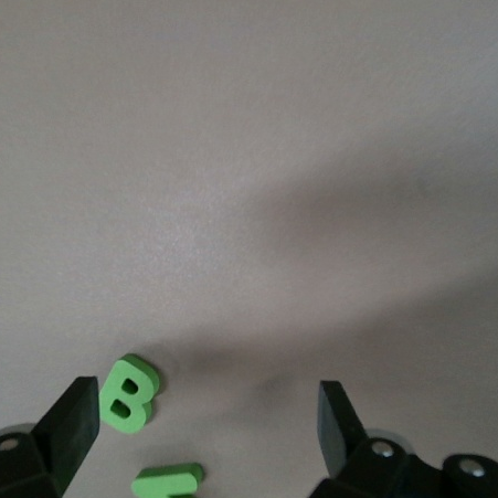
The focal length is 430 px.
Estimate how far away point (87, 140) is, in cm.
19.7
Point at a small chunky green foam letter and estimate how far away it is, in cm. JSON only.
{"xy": [133, 384], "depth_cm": 20.0}
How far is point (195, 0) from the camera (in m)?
0.183
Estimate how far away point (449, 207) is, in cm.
17.0
